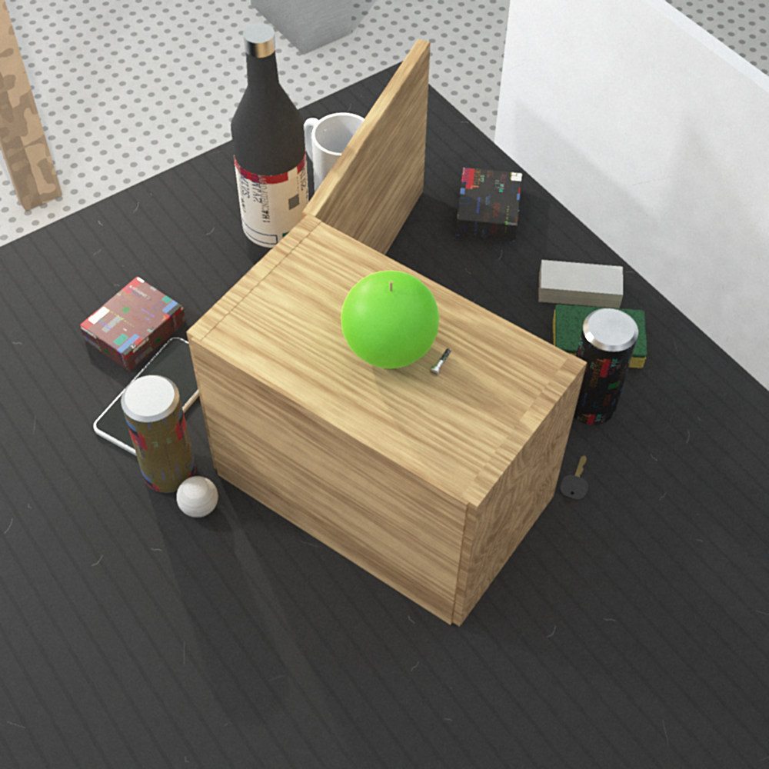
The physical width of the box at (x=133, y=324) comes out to 0.3 ft.
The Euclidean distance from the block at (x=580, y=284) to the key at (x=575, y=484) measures 0.8 ft.
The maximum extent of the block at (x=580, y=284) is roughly 0.3 ft.
